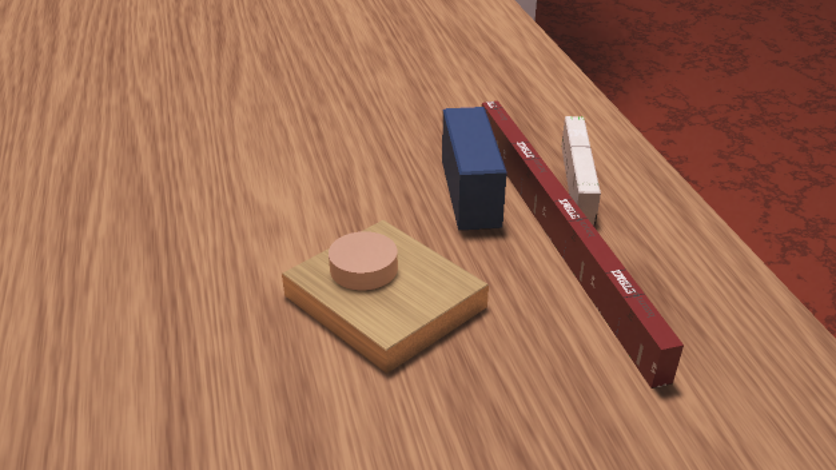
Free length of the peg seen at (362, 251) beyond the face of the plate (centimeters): 1
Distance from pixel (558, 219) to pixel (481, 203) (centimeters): 4
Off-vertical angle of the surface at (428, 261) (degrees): 90
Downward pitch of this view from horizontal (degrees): 36
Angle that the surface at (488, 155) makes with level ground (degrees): 0
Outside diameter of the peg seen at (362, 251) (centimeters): 3
